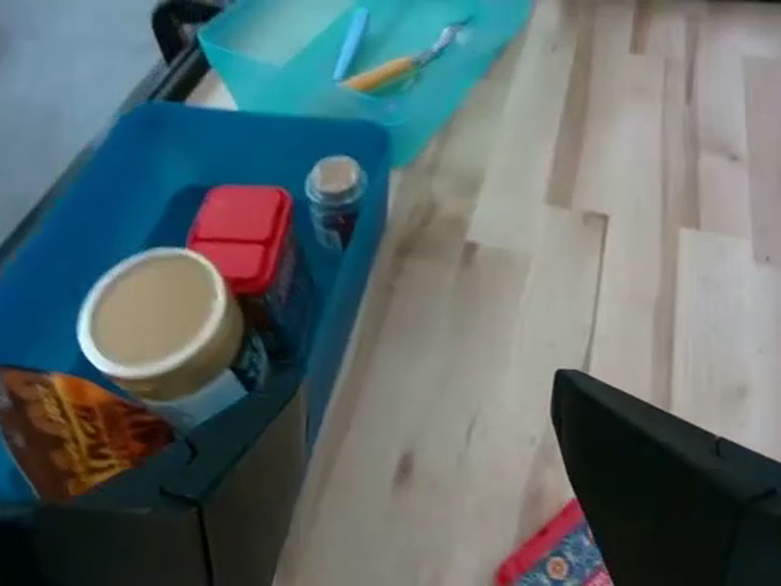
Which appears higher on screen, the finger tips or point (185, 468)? the finger tips
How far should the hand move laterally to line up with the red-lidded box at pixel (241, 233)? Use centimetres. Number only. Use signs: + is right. -8.2
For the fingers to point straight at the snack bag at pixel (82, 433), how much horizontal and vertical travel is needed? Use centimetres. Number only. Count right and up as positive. [-13.4, -6.9]
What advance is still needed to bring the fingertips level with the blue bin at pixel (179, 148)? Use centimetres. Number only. 29.2
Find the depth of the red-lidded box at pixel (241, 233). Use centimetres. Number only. 26.1
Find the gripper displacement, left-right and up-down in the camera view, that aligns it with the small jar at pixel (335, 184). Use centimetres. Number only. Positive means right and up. [-4.0, +1.3]
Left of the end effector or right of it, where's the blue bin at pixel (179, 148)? left
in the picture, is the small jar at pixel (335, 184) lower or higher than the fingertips higher
